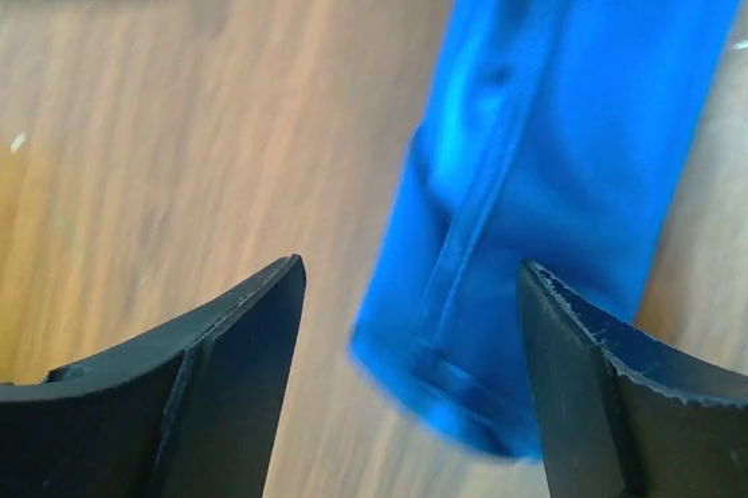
- the cloth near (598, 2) distance along gripper axis: 62 mm
- left or right from the jaws to the cloth: right
